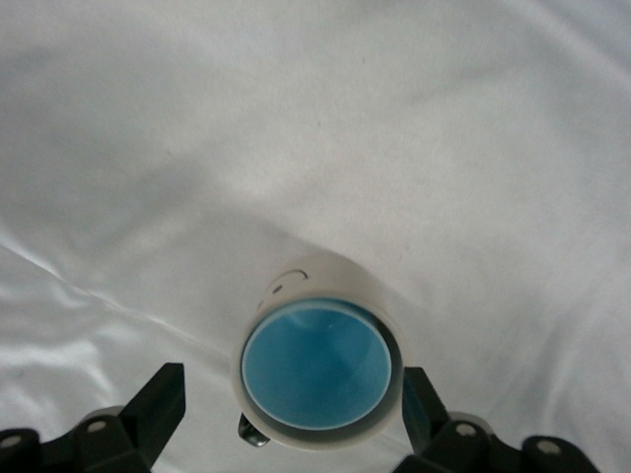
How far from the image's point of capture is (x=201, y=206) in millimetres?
262

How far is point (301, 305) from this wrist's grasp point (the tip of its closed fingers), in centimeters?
5.6

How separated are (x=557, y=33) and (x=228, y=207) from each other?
0.775 feet

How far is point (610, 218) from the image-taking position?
26.1 centimetres

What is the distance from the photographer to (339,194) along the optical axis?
0.259 m

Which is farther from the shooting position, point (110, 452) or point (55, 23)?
point (55, 23)

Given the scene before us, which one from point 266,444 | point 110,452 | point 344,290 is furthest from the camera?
point 266,444

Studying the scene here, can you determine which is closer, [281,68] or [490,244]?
[281,68]

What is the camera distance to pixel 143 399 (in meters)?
0.121

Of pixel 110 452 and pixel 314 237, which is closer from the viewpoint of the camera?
pixel 110 452

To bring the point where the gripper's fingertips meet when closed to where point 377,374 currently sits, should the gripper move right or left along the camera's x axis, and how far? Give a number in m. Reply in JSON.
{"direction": "right", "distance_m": 0.044}

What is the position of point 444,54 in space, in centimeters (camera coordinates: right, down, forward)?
(7.9, -11.7, 23.8)

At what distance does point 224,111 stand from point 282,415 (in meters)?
0.189

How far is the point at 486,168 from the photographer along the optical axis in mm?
254

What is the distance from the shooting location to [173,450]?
30.8 cm

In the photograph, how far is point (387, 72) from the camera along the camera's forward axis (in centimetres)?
24.1

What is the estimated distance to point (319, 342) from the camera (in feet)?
0.865

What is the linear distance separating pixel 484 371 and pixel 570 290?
0.086 metres

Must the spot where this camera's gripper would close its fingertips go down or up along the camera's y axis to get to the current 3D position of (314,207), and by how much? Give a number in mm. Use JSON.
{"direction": "up", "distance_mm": 85}

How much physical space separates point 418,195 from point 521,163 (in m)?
0.071

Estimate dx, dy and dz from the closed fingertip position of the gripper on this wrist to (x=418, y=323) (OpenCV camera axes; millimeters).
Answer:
(84, -1, 116)

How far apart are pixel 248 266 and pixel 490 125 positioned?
0.617 feet

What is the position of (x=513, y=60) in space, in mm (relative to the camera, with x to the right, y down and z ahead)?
(122, -113, 238)

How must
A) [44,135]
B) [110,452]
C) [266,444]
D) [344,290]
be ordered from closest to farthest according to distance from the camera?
[110,452], [344,290], [44,135], [266,444]

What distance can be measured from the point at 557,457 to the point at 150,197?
0.839 feet

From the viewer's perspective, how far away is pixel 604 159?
0.826 feet

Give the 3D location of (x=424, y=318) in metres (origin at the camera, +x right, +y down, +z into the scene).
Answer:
(0.077, 0.057, 0.279)
